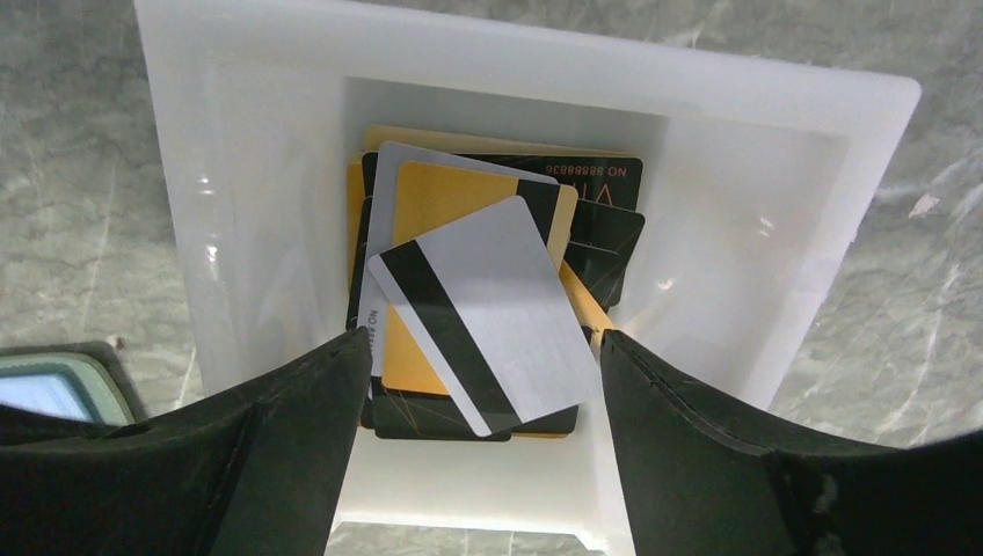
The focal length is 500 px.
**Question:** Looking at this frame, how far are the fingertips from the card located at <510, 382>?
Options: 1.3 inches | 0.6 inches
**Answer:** 1.3 inches

